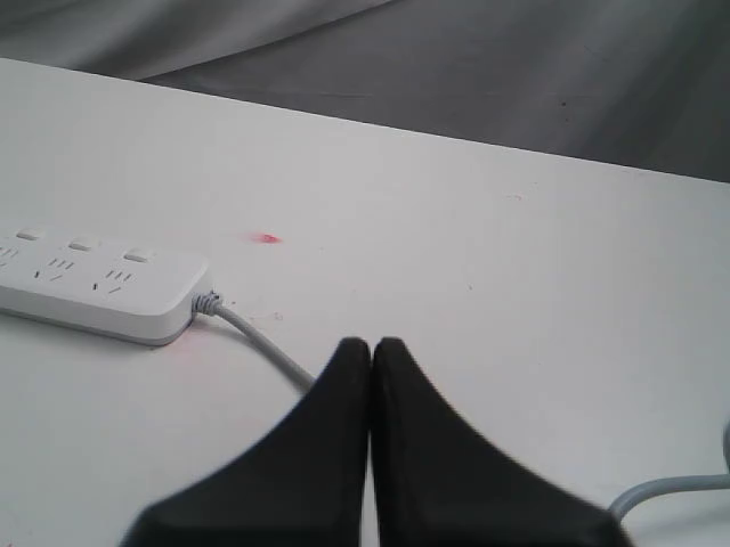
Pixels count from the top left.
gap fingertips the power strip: 29.0 cm
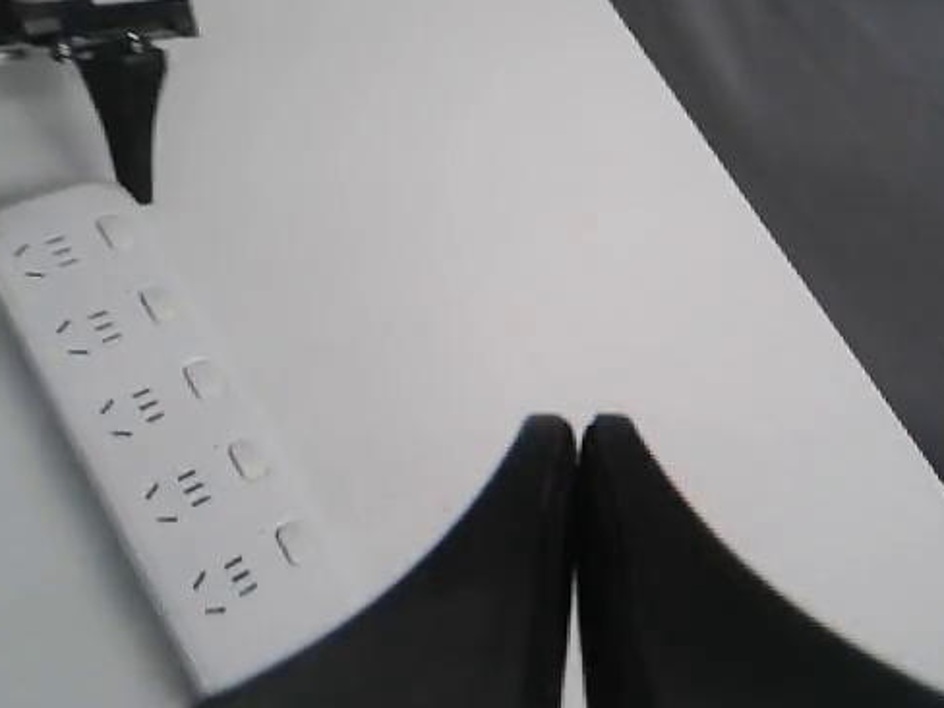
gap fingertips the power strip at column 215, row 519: 33.1 cm
